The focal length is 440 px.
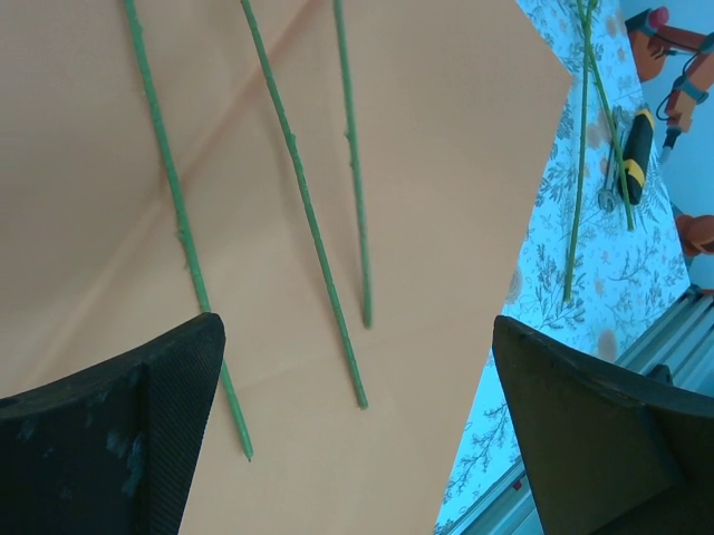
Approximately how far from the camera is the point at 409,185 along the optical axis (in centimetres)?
34.1

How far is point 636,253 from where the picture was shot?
0.538m

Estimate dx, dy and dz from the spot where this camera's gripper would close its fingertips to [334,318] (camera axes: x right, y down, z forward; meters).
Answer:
(-0.014, 0.015, 0.144)

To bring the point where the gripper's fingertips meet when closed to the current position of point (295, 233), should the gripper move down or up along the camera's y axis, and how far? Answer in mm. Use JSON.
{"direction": "up", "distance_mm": 41}

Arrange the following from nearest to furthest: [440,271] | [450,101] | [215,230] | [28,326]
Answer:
1. [28,326]
2. [215,230]
3. [440,271]
4. [450,101]

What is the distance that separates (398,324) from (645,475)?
0.836 ft

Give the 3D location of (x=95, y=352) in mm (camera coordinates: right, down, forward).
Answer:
(-129, 42, 216)

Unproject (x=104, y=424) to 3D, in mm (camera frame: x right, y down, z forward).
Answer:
(-46, 29, 80)

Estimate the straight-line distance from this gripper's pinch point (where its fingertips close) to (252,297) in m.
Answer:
0.130

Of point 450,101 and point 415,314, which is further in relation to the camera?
point 450,101

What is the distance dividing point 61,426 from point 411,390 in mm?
278

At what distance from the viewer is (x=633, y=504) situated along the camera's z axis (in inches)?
2.84

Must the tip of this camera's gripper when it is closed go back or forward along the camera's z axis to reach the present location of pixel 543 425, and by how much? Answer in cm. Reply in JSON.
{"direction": "back", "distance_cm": 4.3}

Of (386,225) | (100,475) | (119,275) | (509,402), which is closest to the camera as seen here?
(100,475)

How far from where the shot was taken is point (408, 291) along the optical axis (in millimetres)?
331

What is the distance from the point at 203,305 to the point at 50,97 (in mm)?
129

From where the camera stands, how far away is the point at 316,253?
0.291m

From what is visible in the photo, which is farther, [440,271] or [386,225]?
[440,271]

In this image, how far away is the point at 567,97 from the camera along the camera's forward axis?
48.1 cm

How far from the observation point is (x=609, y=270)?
0.498 metres

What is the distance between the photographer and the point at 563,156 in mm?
468

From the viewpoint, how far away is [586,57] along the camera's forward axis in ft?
1.683

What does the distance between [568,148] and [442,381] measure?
305 millimetres

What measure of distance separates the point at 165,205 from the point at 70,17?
0.105 m

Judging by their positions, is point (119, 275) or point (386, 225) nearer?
point (119, 275)

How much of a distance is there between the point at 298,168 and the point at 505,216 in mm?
213

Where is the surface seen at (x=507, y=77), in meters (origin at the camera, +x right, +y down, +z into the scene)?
(0.151, -0.187, 0.424)
